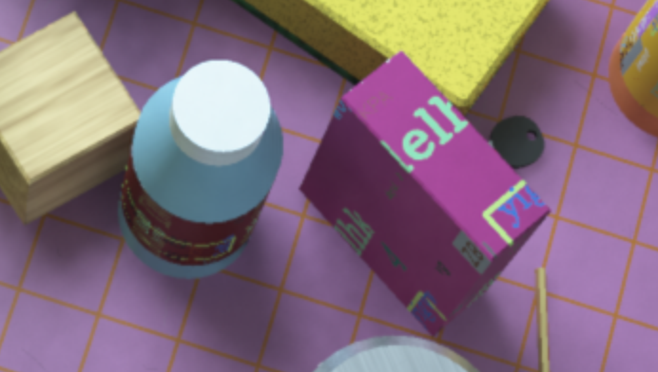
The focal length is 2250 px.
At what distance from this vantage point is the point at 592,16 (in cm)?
84.0

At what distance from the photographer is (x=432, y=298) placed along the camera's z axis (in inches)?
30.09

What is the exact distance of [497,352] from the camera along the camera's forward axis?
79.0cm

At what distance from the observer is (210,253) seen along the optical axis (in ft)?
2.477

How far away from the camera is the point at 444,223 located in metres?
0.715

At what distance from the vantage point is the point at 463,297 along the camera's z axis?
742 mm

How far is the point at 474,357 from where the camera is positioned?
78.8 cm

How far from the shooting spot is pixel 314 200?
79.2 cm
